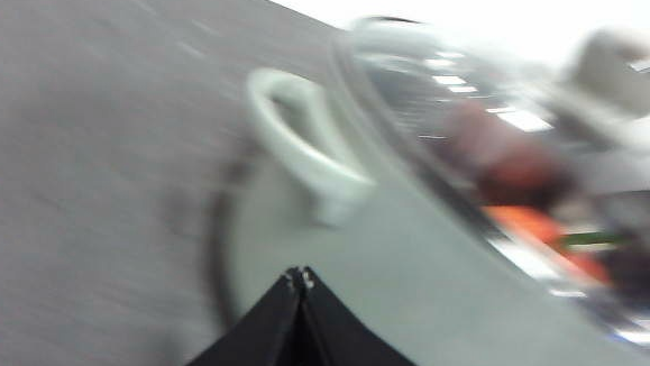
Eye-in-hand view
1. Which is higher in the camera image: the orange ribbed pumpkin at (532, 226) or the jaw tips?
the orange ribbed pumpkin at (532, 226)
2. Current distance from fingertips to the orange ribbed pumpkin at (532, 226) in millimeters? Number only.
174
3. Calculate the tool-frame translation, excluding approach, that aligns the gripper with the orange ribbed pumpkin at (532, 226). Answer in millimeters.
right by 118, down by 41
